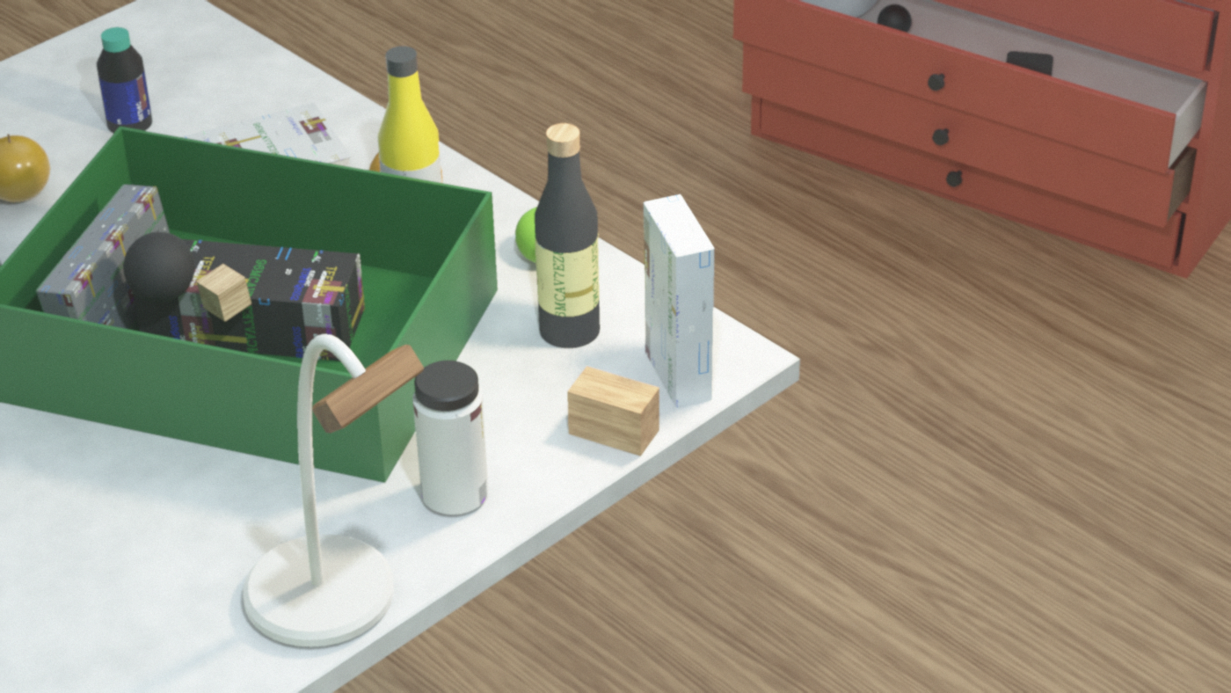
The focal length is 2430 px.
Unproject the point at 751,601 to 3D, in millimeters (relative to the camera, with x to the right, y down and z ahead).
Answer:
(189, 354, 3368)

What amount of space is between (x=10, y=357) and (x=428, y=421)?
43.4 cm

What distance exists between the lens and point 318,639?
203.4 cm

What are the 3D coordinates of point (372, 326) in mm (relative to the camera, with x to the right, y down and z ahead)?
(-238, -19, 2377)

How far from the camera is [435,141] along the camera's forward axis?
238.9 centimetres

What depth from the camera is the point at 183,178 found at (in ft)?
8.068

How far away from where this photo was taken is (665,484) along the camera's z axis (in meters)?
3.560

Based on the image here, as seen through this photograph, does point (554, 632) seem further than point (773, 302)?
No

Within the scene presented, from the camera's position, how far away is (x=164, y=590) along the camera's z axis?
210.0 centimetres

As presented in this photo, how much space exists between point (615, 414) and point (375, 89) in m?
2.295

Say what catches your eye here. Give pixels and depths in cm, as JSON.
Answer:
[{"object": "bottle", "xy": [566, 248], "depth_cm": 227.5}, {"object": "block", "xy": [613, 411], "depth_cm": 220.7}]

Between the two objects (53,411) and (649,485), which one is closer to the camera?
(53,411)

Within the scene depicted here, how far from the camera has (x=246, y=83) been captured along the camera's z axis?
272.7cm

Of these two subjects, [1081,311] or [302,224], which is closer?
[302,224]

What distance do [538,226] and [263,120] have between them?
503 millimetres

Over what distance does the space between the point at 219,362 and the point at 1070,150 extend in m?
1.978

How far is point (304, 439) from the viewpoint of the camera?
1965 millimetres

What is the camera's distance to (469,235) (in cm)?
230.5
